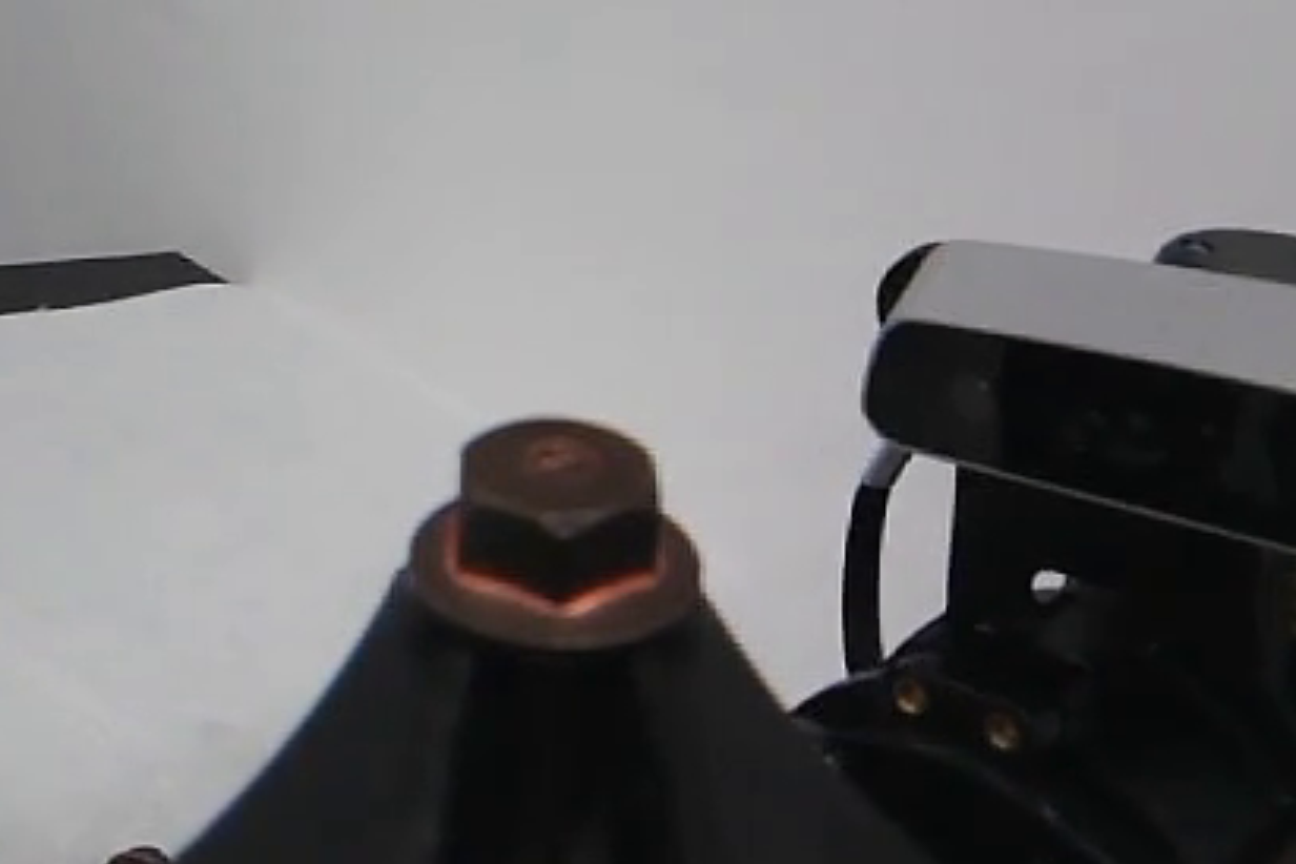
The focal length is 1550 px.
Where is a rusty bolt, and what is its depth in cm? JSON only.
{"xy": [559, 496], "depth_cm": 10.7}
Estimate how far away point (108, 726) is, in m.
0.503
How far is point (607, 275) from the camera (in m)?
0.809
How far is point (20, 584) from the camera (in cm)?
55.9
